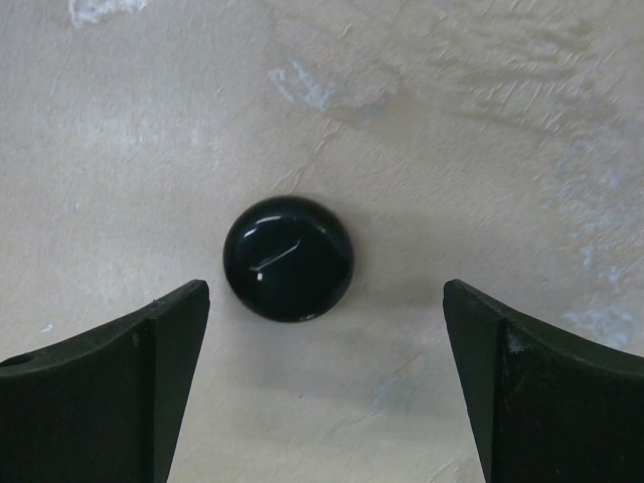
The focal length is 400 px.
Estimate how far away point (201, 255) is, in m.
0.162
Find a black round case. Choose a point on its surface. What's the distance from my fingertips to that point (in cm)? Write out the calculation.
Where the fingertips would meet: pixel (325, 288), depth ~ 15.0 cm
Black round case: pixel (288, 259), depth ~ 14.4 cm
Ahead = object depth - fingertip depth = 14.4 - 15.0 = -0.6 cm
Right of the fingertips ~ -1.4 cm
Down from the fingertips ~ -1.1 cm
Distance = sqrt(ahead**2 + right**2 + down**2) = sqrt((-0.6)**2 + (-1.4)**2 + (-1.1)**2) = 1.9 cm
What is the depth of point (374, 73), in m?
0.143
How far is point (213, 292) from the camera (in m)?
0.167
